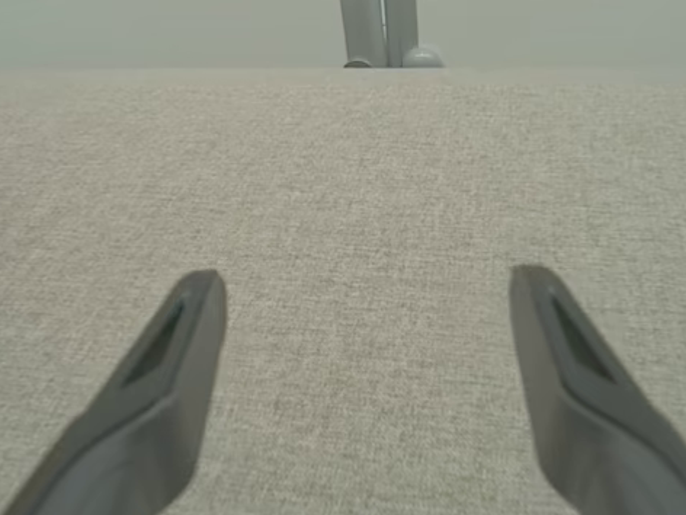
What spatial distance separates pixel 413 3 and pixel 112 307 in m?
0.516

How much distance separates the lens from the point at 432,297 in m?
0.222

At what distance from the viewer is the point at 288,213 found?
26.2 centimetres

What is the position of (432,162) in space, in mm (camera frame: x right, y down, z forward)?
(36, -38, 284)

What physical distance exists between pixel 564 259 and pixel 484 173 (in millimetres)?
57

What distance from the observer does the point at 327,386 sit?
19.9 centimetres

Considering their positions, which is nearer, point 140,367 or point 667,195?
point 140,367

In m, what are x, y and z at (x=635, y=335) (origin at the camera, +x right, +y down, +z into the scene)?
(0.083, 0.022, 0.203)

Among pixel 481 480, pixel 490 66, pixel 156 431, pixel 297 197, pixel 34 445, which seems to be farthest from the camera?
pixel 490 66

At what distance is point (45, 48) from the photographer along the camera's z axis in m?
0.756

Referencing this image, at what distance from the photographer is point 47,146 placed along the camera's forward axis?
32.6cm

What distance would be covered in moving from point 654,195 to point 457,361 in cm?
10.7

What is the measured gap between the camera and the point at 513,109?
1.049ft

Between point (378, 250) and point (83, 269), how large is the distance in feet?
0.337

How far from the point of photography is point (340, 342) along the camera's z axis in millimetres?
211

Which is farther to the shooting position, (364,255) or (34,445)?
(364,255)

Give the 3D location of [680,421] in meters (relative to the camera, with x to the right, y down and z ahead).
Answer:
(0.085, 0.041, 0.181)

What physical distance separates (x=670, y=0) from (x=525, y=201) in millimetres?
454

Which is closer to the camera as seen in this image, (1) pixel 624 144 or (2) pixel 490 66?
(1) pixel 624 144

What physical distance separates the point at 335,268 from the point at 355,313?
2.2 cm

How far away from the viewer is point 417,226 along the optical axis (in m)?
0.250

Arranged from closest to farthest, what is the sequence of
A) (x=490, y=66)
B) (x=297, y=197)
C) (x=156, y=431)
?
(x=156, y=431) < (x=297, y=197) < (x=490, y=66)

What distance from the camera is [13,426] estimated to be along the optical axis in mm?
200
